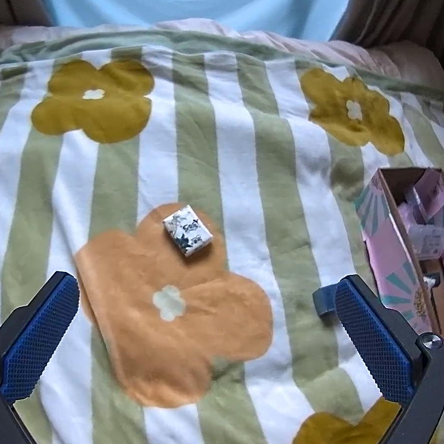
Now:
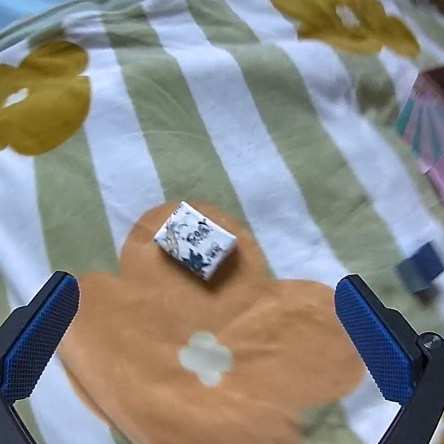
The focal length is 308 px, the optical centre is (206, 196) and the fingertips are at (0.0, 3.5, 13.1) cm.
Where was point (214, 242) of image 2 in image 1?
[198, 234]
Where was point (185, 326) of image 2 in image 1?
[163, 279]
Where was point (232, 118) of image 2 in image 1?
[237, 163]
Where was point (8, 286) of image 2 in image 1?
[56, 221]
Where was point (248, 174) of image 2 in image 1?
[235, 203]
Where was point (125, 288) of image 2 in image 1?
[135, 245]
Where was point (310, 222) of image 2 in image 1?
[264, 245]
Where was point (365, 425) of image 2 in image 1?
[255, 388]
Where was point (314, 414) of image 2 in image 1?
[224, 365]
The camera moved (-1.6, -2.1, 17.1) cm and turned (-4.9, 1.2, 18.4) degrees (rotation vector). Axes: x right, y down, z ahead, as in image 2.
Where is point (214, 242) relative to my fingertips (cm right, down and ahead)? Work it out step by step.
In image 1: (198, 234)
Lens distortion: small
With the camera's turn undone = (198, 234) rotated by (4.9, -1.2, -18.4) degrees = (200, 210)
Shift in y = 210 − 242 = -32 px
Pixels from centre = 210 − 196 = 14 px
Depth = (focal length × move down − pixels from centre × move ahead) / shift = (308 × (-2.1) − 14 × 17.1) / (-32) = (-646.8 − 239.4) / (-32) = -886.2 / (-32) = 27.7 cm
Right of the camera = (x − centre x) × depth / focal length = (214 − 206) × 27.7 / 308 = 0.7 cm
Down from the camera = (y − centre y) × depth / focal length = (242 − 196) × 27.7 / 308 = 4.1 cm
Offset = (right, down, depth) − fingertips = (0.7, 4.1, 27.7) − (0.0, 3.5, 13.1) = (0.7, 0.6, 14.6) cm
Between the fingers? no
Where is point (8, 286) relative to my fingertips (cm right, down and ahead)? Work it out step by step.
In image 1: (56, 221)
Lens distortion: too large to triangulate
Estimated depth ≈ 25.6 cm
Right of the camera ≈ -20.2 cm
Down from the camera ≈ 9.3 cm
Offset = (right, down, depth) − fingertips = (-20.2, 9.3, 25.6) − (0.0, 3.5, 13.1) = (-20.2, 5.8, 12.5) cm
Between the fingers? no
